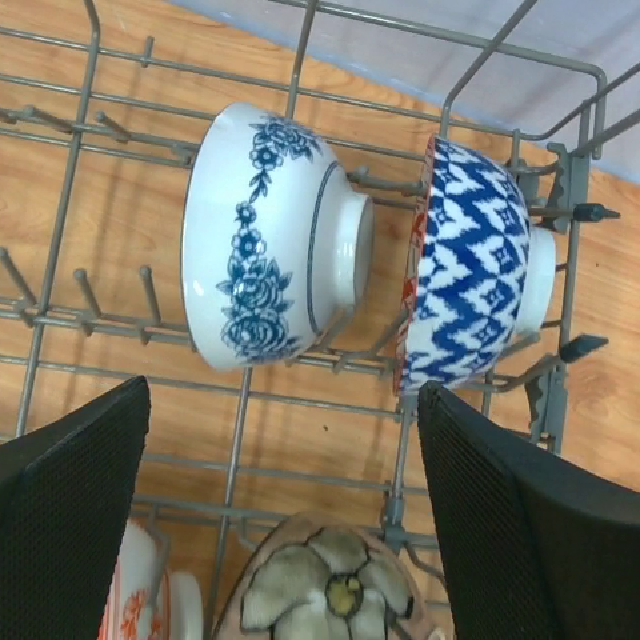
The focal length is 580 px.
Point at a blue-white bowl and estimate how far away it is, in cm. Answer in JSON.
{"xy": [482, 256], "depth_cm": 20.7}
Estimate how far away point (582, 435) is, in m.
0.36
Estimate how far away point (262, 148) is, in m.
0.21
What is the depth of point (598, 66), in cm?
29.6
